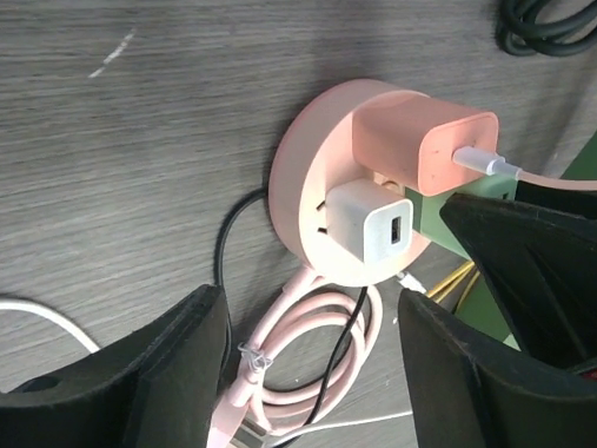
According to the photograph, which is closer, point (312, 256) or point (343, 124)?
point (343, 124)

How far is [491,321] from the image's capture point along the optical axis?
1.057 ft

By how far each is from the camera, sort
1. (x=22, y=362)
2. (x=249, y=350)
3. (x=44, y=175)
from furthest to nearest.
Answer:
1. (x=249, y=350)
2. (x=22, y=362)
3. (x=44, y=175)

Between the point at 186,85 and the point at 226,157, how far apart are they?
0.116ft

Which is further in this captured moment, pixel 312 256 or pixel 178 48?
pixel 312 256

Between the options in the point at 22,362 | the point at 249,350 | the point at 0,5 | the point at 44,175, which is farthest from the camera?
the point at 249,350

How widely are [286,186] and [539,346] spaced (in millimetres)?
122

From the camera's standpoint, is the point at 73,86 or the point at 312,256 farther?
the point at 312,256

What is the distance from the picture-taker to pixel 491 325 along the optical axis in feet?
1.051

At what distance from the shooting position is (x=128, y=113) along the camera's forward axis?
0.181m

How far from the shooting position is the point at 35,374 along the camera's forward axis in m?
0.206

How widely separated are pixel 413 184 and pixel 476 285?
0.205m

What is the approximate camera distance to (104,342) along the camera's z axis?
21.6cm

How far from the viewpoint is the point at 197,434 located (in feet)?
0.363

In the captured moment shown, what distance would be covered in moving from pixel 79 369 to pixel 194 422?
0.124 feet

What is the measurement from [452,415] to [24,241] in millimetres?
168

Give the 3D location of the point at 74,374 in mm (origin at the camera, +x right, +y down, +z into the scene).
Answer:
(-37, 25, 77)

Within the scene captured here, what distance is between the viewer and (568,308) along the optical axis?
6.31 inches

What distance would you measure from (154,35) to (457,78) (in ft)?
0.541

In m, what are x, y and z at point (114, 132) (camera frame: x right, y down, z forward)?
(-0.070, -0.035, 0.181)

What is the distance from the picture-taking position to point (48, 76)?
0.164 m

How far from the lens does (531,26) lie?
0.766 ft

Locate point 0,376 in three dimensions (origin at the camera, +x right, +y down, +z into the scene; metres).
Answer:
(-0.126, 0.065, 0.199)
